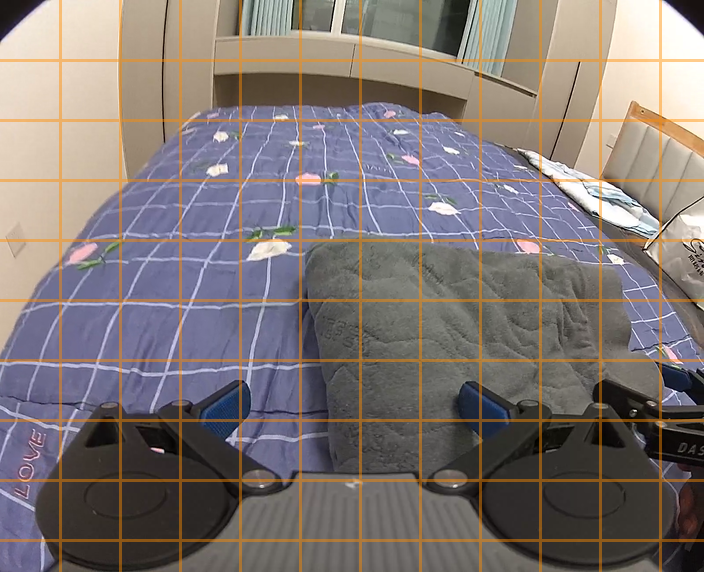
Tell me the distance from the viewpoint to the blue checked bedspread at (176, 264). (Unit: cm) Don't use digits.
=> Thirty centimetres.
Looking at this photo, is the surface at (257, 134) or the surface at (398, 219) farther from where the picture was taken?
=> The surface at (257, 134).
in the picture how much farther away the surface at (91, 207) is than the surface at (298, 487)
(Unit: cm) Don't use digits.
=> One hundred eight centimetres.
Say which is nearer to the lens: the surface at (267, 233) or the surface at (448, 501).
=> The surface at (448, 501).
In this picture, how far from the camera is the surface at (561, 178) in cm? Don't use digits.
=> Ninety-four centimetres.
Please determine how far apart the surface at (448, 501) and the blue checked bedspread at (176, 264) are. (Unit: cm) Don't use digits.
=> Thirty-two centimetres.
